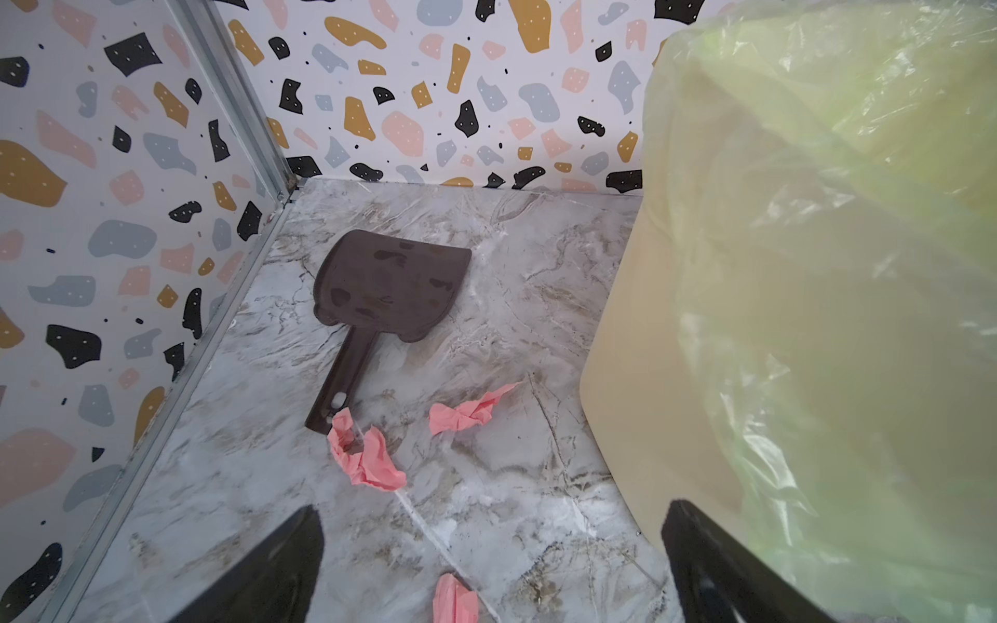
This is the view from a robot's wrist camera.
[INFO] nearer jaws the pink scrap at (368, 465) vs the brown dustpan: the pink scrap
